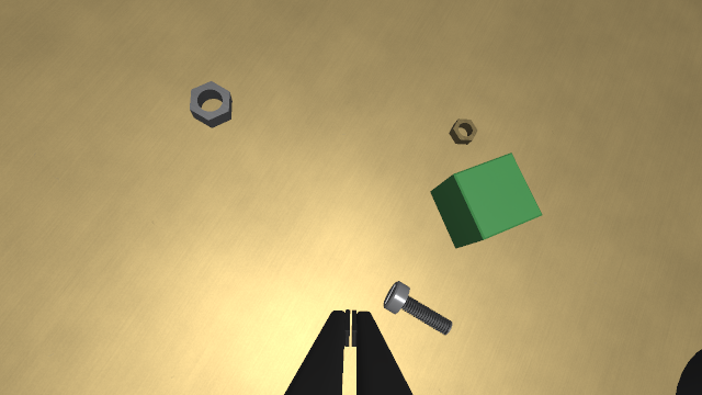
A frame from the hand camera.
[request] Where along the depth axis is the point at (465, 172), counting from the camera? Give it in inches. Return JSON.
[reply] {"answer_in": 7.6}
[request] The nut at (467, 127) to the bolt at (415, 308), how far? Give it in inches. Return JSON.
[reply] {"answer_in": 4.3}
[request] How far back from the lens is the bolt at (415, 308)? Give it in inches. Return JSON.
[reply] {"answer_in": 7.8}
